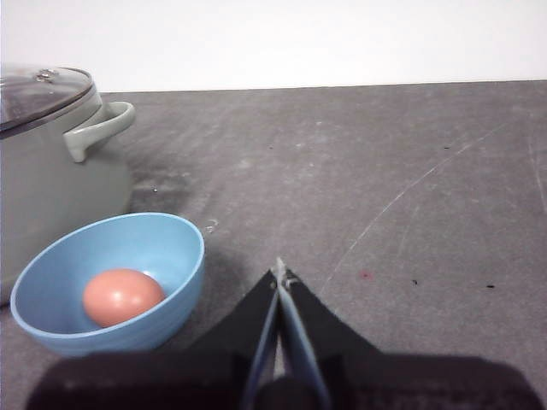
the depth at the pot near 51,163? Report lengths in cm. About 28.4 cm
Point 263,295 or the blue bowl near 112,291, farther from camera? The blue bowl near 112,291
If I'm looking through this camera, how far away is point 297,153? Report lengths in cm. About 51.5 cm
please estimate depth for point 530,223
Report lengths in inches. About 13.7 in
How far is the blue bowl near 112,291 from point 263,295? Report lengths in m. About 0.193 m
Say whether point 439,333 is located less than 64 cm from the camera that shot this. Yes
